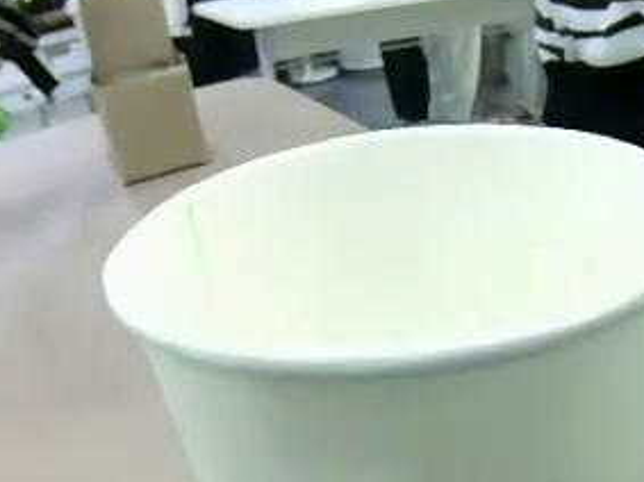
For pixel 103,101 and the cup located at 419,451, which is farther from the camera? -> Of pixel 103,101 and the cup located at 419,451, the one farther from the camera is pixel 103,101.
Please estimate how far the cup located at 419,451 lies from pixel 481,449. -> The direct distance between the cup located at 419,451 and pixel 481,449 works out to 0.7 centimeters.
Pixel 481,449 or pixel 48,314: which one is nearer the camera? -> Out of pixel 481,449 and pixel 48,314, closest to the camera is pixel 481,449.
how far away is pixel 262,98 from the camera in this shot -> In this image, the depth of pixel 262,98 is roughly 98.8 centimeters.
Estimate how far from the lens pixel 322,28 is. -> The scene depth at pixel 322,28 is 183.0 centimeters.
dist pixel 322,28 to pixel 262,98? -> Pixel 322,28 and pixel 262,98 sit about 89.9 centimeters from each other.
